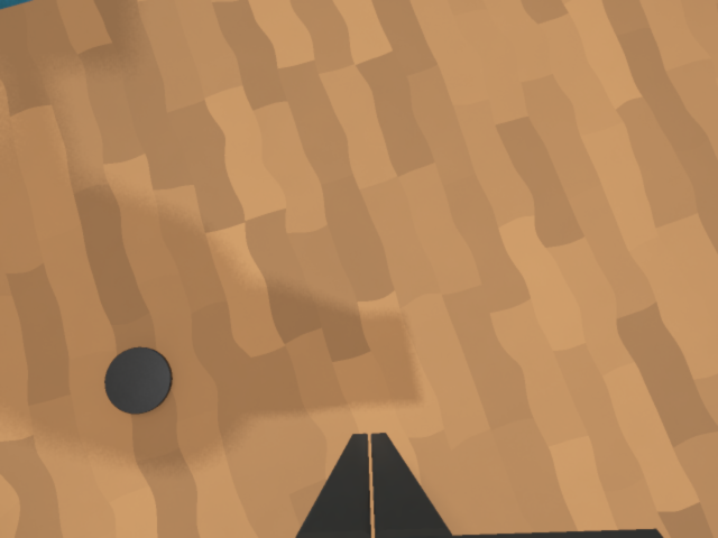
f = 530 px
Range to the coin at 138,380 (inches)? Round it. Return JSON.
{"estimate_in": 7}
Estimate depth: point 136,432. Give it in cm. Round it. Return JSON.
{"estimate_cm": 17}
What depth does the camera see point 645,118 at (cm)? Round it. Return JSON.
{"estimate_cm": 19}
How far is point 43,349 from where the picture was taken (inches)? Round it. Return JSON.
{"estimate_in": 7}
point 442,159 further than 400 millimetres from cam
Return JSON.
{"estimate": false}
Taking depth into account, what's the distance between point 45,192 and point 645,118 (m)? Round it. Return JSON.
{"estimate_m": 0.21}
